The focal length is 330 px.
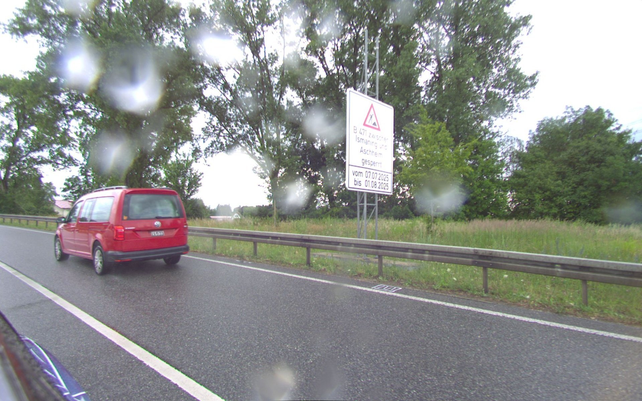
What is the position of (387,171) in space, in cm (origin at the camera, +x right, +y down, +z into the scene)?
(197, -76, 929)

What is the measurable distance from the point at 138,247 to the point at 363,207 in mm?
29948

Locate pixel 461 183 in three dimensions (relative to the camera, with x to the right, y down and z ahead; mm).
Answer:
(6106, -663, 14031)

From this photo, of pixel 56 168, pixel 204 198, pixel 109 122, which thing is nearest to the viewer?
pixel 204 198

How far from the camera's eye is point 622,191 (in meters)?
24.3

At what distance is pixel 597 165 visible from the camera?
25.8 m

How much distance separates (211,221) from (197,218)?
1.01 ft

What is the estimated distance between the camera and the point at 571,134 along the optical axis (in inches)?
1216

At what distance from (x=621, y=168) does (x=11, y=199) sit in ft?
243

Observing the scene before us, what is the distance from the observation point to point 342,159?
38.7m

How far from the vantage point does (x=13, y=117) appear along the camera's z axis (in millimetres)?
53090

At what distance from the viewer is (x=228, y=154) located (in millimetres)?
43093

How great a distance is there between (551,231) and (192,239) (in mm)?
11660

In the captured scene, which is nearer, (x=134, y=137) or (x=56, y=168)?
(x=134, y=137)

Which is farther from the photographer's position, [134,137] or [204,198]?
[134,137]

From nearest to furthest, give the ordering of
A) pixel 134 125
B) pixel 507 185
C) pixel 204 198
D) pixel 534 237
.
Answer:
pixel 204 198, pixel 534 237, pixel 507 185, pixel 134 125

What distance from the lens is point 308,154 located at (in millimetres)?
44704

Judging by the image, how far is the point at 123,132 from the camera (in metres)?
36.8

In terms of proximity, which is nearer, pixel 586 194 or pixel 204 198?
pixel 204 198

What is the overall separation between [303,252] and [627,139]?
1185 inches

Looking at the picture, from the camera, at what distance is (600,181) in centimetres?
2462

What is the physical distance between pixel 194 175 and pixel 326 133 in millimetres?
19266

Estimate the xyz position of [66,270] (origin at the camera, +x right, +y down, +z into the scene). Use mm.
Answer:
(-5685, 1586, 7604)
